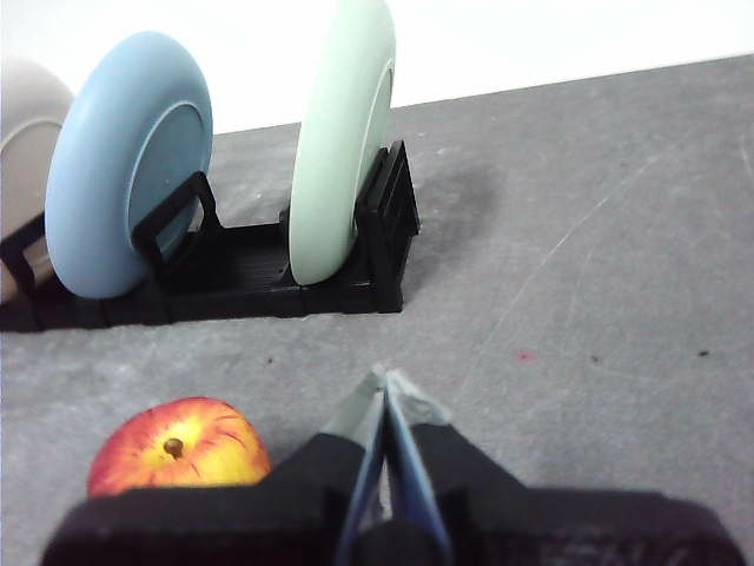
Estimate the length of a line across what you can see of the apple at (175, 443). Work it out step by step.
Actual size ≈ 6.3 cm
Opposite edges: (101, 449), (258, 437)
Size in pixels = √((258 − 101)² + (449 − 437)²) = 157 px
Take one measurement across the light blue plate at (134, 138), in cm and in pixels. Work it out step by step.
Actual size ≈ 18.1 cm
Opposite edges: (58, 276), (187, 54)
Size in pixels = √((187 − 58)² + (276 − 54)²) = 257 px
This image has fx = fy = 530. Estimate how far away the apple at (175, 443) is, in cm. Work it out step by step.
Distance from the camera = focal length × actual size ÷ size in pixels = 530 × 6.3 ÷ 157 = 21.3 cm
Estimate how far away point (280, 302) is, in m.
0.380
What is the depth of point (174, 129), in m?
0.384
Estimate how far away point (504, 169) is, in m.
0.522
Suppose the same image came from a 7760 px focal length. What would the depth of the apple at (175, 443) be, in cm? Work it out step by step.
Distance from the camera = focal length × actual size ÷ size in pixels = 7760 × 6.3 ÷ 157 = 311.4 cm
